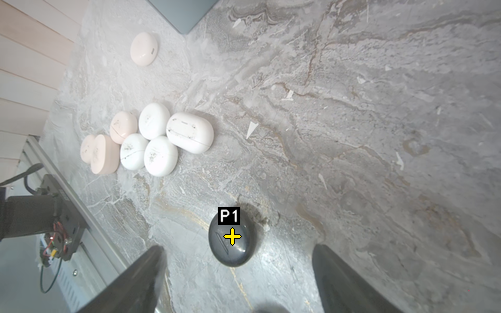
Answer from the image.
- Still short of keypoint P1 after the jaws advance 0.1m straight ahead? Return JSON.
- {"result": false}
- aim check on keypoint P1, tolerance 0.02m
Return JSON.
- {"result": false}
